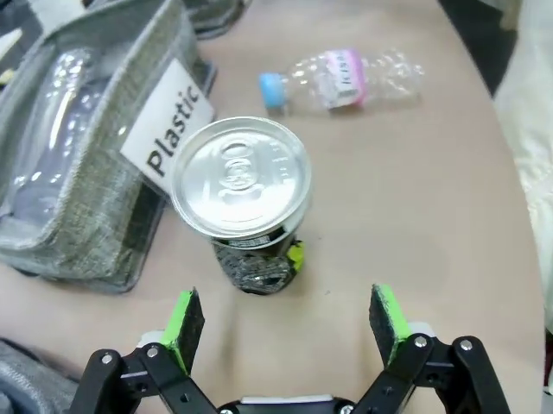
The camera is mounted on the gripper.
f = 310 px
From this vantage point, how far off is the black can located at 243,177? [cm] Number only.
11.7
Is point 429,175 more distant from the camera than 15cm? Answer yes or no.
Yes
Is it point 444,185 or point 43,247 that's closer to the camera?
point 43,247
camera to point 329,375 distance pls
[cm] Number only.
19.3
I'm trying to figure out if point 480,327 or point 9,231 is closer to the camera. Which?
point 480,327
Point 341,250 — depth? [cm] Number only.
23.5
